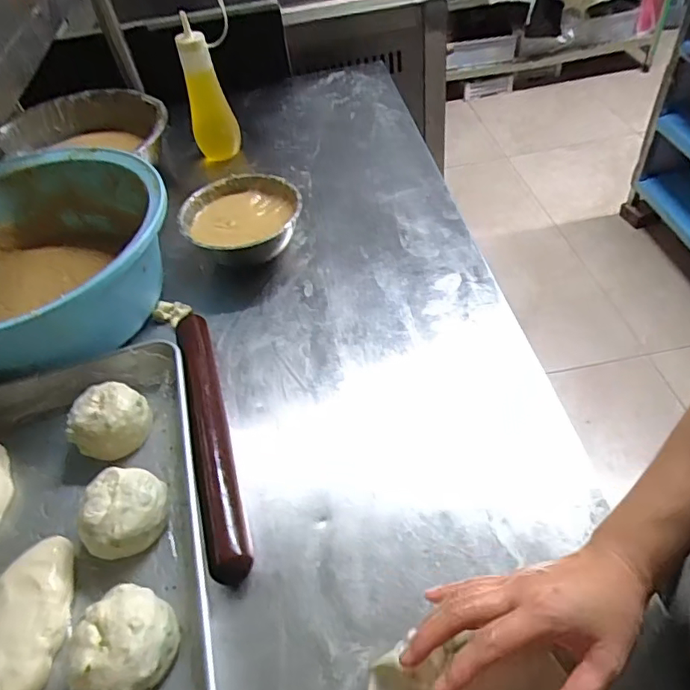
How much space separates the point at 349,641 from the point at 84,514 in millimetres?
256

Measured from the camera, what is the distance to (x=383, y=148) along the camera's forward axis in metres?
0.966

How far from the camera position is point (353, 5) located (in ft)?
4.287

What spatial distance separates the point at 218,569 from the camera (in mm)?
456

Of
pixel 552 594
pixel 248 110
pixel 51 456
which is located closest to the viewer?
pixel 552 594

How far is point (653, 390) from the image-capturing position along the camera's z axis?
1545 millimetres

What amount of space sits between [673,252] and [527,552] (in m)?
1.838

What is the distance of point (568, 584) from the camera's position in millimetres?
358

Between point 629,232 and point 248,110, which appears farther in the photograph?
point 629,232

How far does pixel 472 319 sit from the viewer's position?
678 mm

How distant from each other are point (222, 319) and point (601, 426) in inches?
46.58

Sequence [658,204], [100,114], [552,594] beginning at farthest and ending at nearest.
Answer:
1. [658,204]
2. [100,114]
3. [552,594]

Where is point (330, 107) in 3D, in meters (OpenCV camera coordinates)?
(-0.030, -0.488, 1.111)

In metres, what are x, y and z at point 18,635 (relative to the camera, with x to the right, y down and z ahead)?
(-0.266, 0.237, 0.442)

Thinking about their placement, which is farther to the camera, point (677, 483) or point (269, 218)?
point (269, 218)

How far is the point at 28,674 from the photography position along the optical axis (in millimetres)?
433

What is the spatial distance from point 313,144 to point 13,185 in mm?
495

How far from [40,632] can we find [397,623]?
0.296 m

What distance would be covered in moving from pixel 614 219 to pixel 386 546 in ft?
6.477

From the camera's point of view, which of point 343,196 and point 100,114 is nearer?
point 343,196

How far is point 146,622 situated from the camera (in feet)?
1.382

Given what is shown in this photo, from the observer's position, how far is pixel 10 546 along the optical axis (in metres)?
0.529

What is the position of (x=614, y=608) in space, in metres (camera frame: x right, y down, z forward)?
(0.172, 0.168, 0.345)
